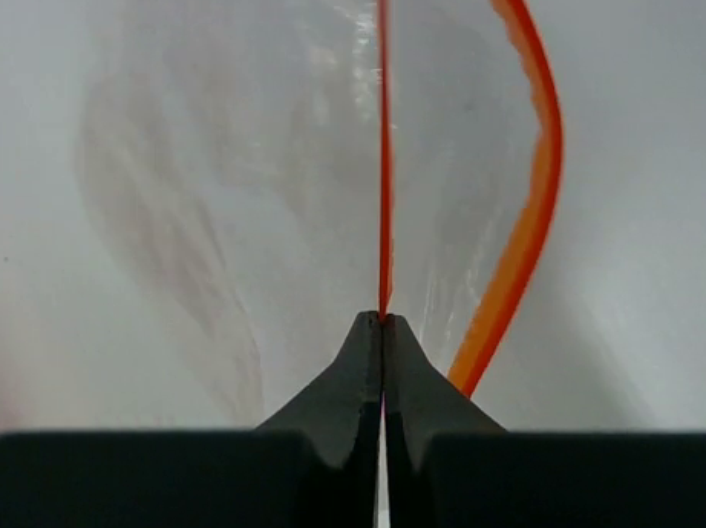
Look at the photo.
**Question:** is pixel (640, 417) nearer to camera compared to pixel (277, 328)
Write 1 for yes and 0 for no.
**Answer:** 1

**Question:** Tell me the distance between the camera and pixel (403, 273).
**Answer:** 0.329 meters.

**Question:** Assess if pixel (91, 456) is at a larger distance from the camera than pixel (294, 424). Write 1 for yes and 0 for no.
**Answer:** 0

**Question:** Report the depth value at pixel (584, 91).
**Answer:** 0.296 meters.

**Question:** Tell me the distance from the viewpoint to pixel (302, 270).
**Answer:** 0.345 meters.

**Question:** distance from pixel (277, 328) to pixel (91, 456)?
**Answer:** 0.319 meters.

